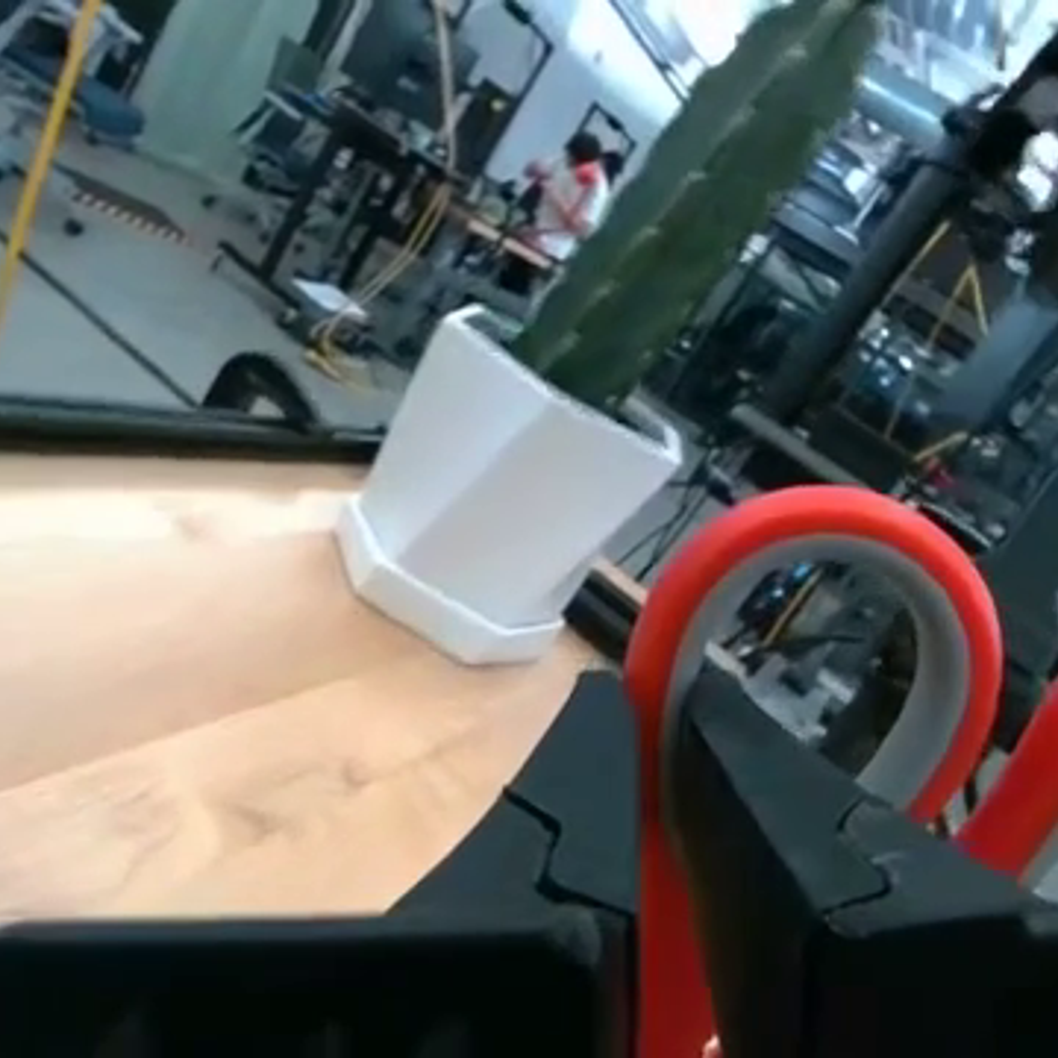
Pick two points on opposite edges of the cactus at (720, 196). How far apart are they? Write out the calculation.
Actual size ≈ 6.6 cm
Edge pixels: (652, 146), (759, 225)
Apparent size = √((759 - 652)² + (225 - 146)²) = 133 px
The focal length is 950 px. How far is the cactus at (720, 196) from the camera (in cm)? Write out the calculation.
Distance from the camera = focal length · actual size / apparent size = 950 · 6.6 / 133 = 47.1 cm
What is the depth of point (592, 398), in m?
0.478
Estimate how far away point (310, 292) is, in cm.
486.6
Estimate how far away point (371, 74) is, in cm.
454.9
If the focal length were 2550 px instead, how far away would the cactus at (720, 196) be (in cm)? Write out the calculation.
Distance from the camera = focal length · actual size / apparent size = 2550 · 6.6 / 133 = 126.5 cm
